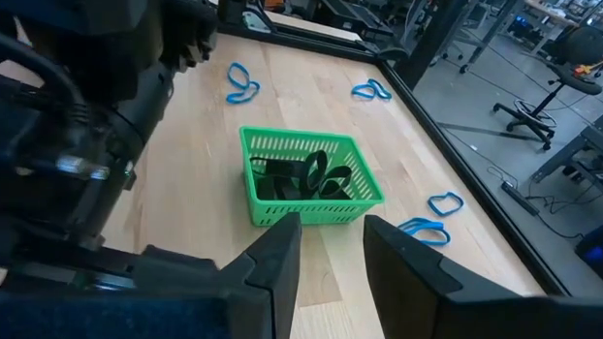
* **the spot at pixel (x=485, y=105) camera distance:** 330 centimetres
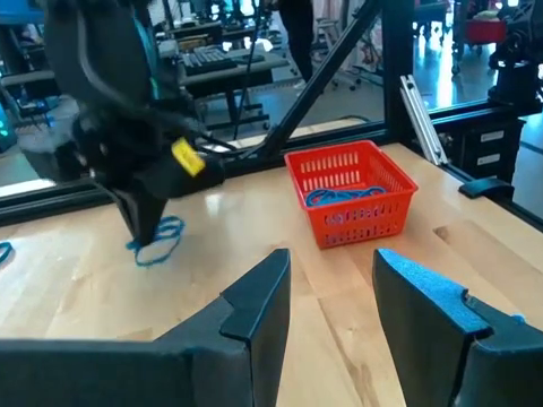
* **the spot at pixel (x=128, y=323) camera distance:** 32 centimetres
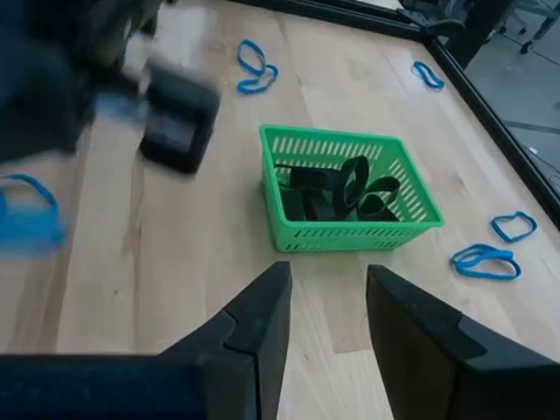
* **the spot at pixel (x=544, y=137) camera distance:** 252 centimetres
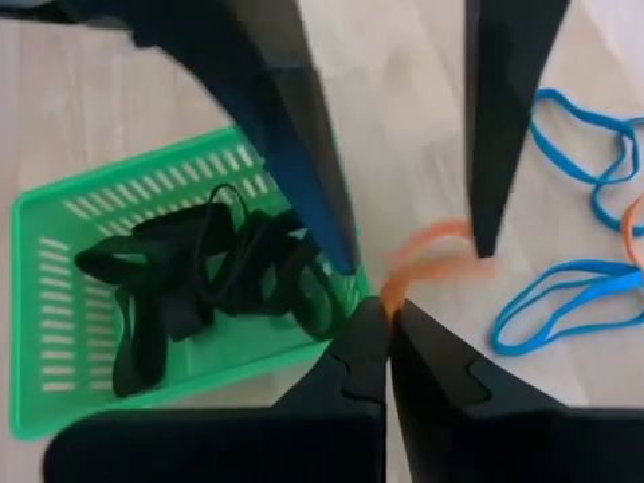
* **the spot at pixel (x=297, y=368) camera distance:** 22 centimetres
